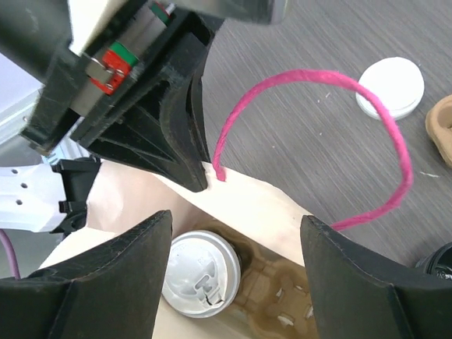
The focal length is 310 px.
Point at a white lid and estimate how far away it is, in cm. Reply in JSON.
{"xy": [203, 269], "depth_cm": 31.6}
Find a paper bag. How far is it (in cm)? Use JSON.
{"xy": [125, 195], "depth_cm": 21.9}
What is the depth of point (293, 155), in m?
0.46
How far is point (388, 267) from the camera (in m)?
0.08
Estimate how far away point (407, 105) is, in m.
0.42
